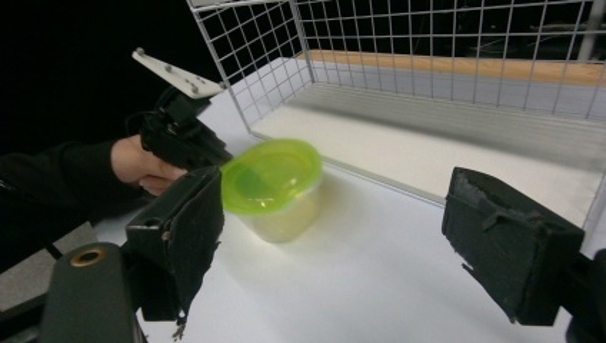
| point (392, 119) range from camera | 38.6 centimetres. |
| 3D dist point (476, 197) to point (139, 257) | 8.1 centimetres. |
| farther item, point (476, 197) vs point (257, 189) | Point (257, 189). |
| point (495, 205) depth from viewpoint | 7.3 centimetres. |
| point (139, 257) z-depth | 6.4 centimetres. |
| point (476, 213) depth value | 8.0 centimetres. |
